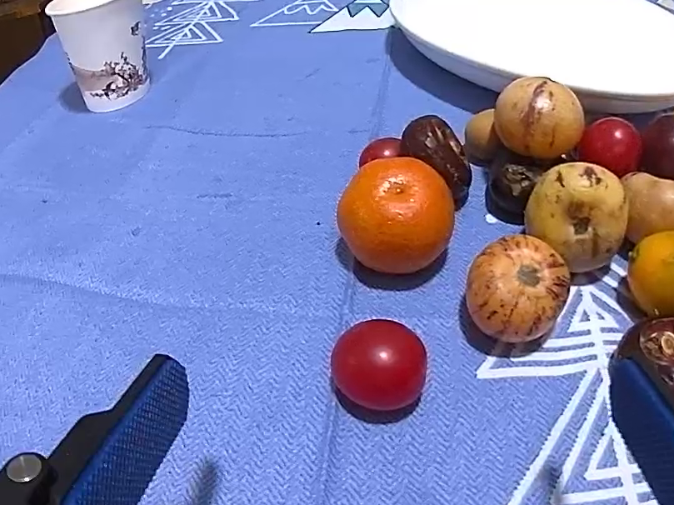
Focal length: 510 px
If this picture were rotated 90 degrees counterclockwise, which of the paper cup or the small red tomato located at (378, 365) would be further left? The paper cup
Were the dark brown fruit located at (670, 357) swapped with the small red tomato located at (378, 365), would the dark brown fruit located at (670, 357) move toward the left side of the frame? Yes
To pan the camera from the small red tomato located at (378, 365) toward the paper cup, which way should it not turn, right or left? Right
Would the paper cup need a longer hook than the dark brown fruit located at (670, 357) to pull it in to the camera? Yes
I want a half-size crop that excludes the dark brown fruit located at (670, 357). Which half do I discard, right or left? Right
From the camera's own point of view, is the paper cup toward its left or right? Left
